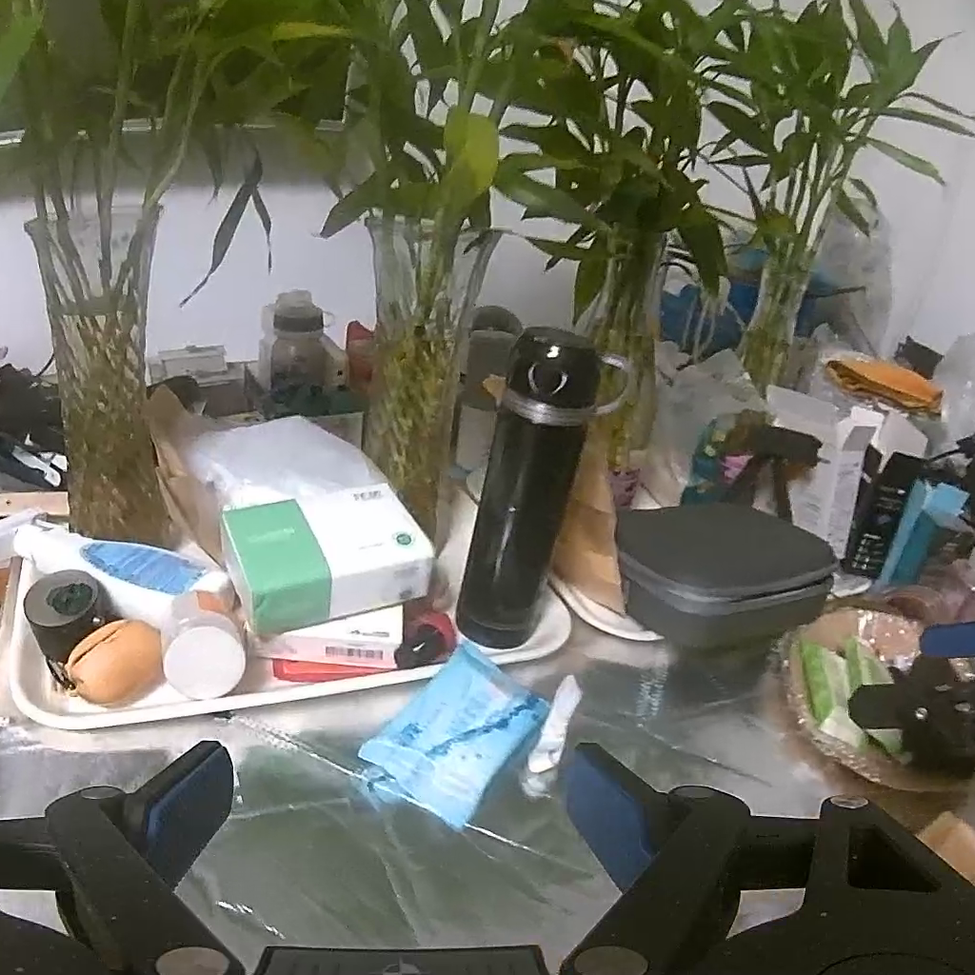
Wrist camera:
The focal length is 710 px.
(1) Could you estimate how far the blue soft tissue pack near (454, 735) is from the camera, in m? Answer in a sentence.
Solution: The depth of the blue soft tissue pack near (454, 735) is 0.440 meters.
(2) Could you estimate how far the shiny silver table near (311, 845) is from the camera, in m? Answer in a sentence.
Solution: The depth of the shiny silver table near (311, 845) is 0.384 meters.
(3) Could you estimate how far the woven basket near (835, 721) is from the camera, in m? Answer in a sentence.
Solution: The depth of the woven basket near (835, 721) is 0.472 meters.
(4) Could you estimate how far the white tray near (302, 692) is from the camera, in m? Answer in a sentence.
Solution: The depth of the white tray near (302, 692) is 0.461 meters.
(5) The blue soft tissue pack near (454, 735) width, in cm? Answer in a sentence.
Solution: Width-wise, the blue soft tissue pack near (454, 735) comes in at 7.5 centimeters.
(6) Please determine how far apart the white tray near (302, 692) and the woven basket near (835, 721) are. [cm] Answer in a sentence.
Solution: A string stretched from the white tray near (302, 692) to the woven basket near (835, 721) would measure 40.7 centimeters.
